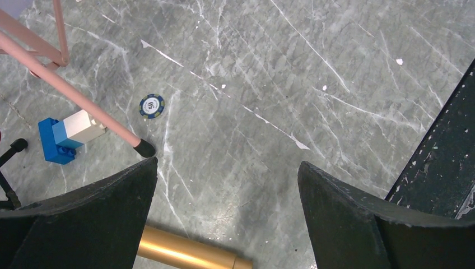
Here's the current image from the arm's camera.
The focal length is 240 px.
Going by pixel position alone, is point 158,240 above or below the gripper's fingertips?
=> In the picture, point 158,240 is below the gripper's fingertips.
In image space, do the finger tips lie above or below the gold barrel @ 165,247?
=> The finger tips appear above the gold barrel @ 165,247 in the picture.
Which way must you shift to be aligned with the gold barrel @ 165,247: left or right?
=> The gold barrel @ 165,247 is positioned to the gripper's left.
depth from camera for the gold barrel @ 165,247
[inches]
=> Relative to the camera, the gold barrel @ 165,247 sits at a depth of 10.9 in.
